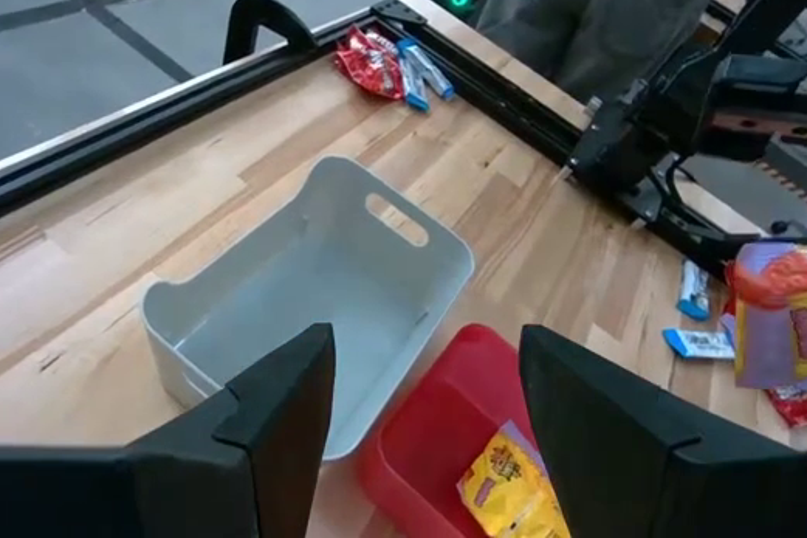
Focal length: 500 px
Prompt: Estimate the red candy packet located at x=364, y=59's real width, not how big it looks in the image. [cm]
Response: 8.7

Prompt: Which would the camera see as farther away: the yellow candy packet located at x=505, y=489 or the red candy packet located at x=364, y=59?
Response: red candy packet

